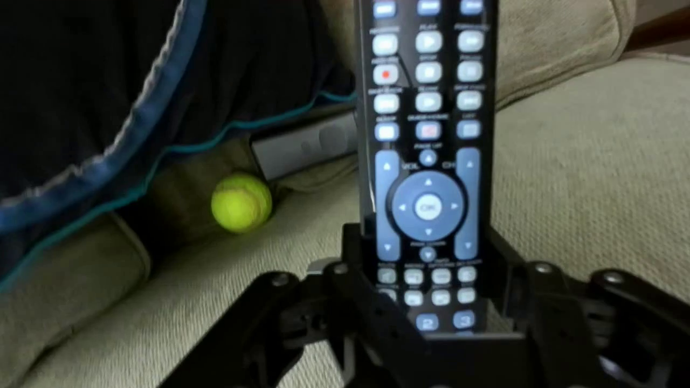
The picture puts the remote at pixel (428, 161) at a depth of 5 in.
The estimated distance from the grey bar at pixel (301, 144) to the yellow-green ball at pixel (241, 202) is 3 in.
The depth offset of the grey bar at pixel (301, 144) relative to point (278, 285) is 12 in.
